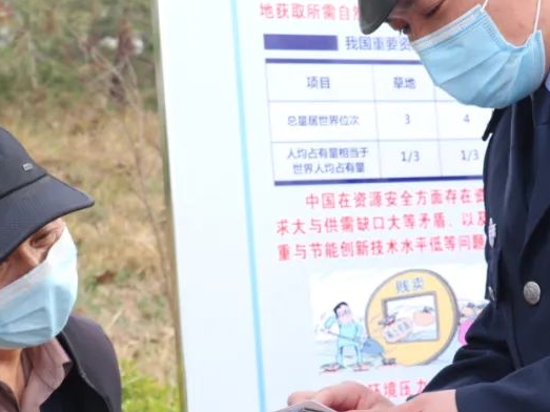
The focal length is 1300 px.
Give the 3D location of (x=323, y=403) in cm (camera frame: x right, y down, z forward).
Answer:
(7, 29, 189)

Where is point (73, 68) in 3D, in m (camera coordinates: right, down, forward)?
(-1.05, -0.71, 6.73)

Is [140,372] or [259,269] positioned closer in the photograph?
[259,269]

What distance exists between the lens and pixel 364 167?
9.78ft

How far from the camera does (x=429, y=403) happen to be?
165 cm

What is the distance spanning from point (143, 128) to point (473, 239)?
13.7 feet

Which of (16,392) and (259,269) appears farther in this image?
(259,269)

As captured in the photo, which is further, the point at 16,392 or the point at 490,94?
the point at 16,392

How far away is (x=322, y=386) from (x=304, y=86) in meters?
0.67

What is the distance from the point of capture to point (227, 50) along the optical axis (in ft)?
9.23

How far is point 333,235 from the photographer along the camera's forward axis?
292 centimetres

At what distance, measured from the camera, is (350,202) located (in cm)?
295

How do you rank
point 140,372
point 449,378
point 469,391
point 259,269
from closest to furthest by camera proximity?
point 469,391 → point 449,378 → point 259,269 → point 140,372

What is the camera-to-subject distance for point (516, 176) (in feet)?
6.14

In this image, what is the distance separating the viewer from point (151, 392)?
15.1 feet

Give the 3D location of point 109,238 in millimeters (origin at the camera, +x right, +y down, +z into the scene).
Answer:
(-815, 158, 6402)

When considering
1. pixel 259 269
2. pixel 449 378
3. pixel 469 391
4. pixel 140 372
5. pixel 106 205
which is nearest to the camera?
pixel 469 391

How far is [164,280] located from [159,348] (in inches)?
15.1

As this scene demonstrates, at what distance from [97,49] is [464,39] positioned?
5.15m

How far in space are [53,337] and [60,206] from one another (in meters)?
0.27

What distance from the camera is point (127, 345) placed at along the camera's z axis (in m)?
5.89

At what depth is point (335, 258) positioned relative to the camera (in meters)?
2.93

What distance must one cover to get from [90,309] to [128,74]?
1531 mm
